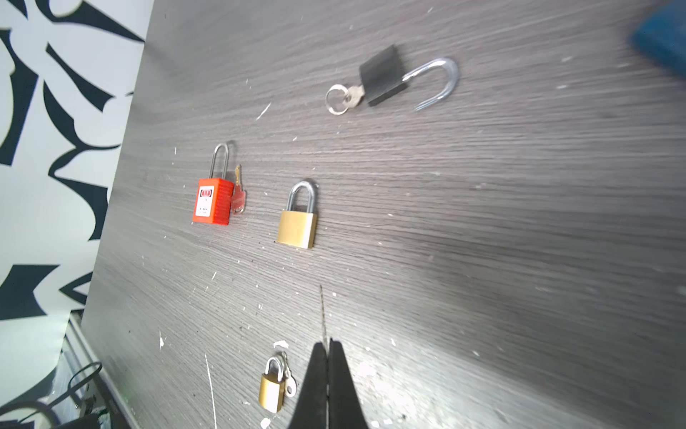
* **the spot at x=243, y=128 depth estimate:** 276mm
* **est. distance the spot at x=164, y=182 to the spot at x=117, y=180:** 210mm
* **Euclidean distance the spot at x=588, y=209 to the spot at x=546, y=315:** 51mm
* **straight-line distance the spot at x=127, y=324 to the spot at x=243, y=128:** 335mm
* **the spot at x=127, y=324 z-depth:** 365mm
